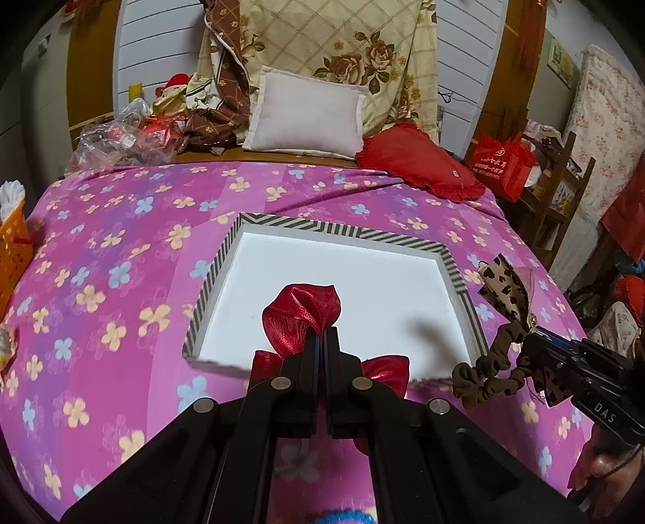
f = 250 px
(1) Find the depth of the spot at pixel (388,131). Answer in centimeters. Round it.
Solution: 75
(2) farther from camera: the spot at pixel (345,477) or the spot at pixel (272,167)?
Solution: spot at pixel (272,167)
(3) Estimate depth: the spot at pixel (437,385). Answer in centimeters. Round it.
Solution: 23
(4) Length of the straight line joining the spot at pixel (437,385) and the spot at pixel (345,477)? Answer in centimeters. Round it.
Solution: 14
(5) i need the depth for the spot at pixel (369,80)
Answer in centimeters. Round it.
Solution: 75
